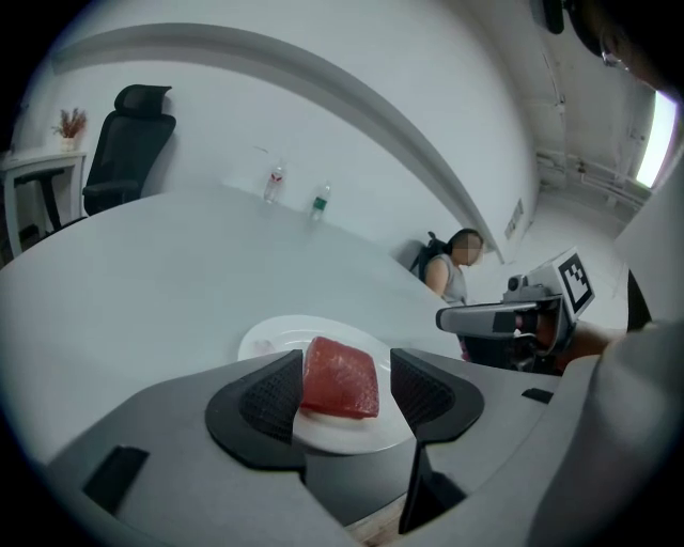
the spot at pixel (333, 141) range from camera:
0.71 m
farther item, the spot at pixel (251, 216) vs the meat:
The spot at pixel (251, 216)
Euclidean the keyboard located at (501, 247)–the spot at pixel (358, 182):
No keyboard in view
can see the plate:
Yes
